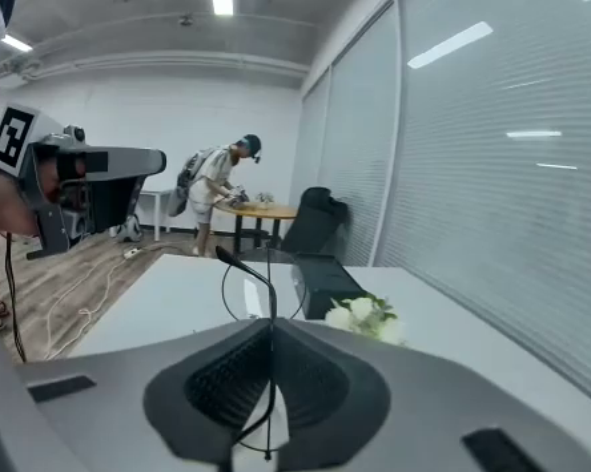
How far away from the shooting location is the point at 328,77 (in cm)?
184.2

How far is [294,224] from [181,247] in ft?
6.112

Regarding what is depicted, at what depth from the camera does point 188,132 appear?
106.72 inches

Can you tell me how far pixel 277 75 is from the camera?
271.5 centimetres

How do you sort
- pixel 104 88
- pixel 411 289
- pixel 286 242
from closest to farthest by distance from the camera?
pixel 411 289, pixel 286 242, pixel 104 88

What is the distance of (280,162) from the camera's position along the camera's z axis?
307.7cm

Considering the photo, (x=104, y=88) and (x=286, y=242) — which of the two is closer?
(x=286, y=242)

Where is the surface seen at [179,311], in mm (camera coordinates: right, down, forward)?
(-260, 178, 400)

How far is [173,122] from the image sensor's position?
2612 millimetres

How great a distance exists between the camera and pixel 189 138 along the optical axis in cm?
274.5

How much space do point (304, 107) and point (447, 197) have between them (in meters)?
2.721

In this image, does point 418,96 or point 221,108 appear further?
point 221,108

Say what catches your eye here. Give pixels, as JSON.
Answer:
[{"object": "person", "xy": [221, 193]}]

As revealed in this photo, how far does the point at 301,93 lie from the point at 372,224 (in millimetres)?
2747

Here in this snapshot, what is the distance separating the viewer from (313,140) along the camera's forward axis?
2241 millimetres

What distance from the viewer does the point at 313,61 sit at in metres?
2.237

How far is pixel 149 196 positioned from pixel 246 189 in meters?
1.745

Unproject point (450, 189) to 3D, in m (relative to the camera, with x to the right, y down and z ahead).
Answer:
(0.610, -0.169, 0.685)
